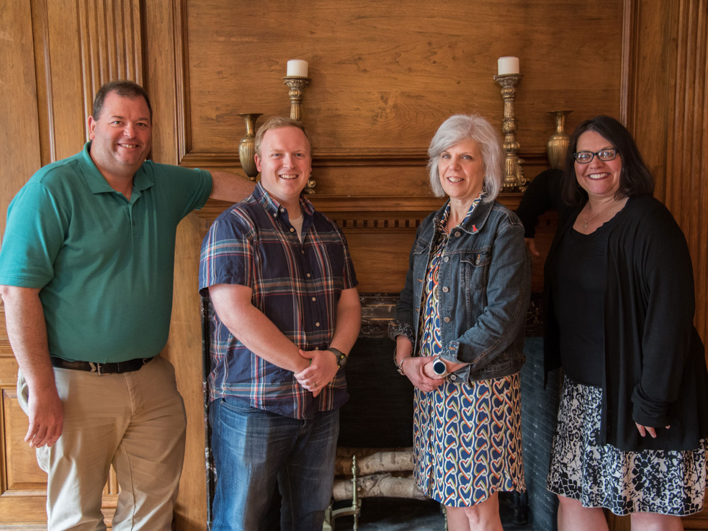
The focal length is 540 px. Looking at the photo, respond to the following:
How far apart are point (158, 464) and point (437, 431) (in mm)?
933

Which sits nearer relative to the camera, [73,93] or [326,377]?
[326,377]

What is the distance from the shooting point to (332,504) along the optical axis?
2507mm

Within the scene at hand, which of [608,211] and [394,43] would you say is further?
[394,43]

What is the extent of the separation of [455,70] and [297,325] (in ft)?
4.27

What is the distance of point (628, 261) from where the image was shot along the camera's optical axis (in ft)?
5.33

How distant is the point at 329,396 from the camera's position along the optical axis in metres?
1.68

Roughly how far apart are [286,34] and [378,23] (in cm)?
38

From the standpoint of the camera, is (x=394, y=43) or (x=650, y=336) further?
(x=394, y=43)

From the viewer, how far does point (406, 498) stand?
2578 mm

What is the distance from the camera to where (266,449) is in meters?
1.58

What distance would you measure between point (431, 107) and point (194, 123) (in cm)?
98

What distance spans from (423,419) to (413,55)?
1.44 meters

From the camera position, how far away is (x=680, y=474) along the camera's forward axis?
1.64 meters

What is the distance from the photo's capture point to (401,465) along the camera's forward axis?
249cm

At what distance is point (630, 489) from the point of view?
169 cm

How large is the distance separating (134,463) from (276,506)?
2.77 ft

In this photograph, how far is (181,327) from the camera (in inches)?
89.4

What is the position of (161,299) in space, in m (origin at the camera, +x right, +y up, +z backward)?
(-0.61, -0.11, -1.74)

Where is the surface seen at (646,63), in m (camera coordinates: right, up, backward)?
(1.18, 0.82, -2.19)

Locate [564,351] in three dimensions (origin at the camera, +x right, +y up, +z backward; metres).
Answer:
(0.70, -0.29, -1.81)
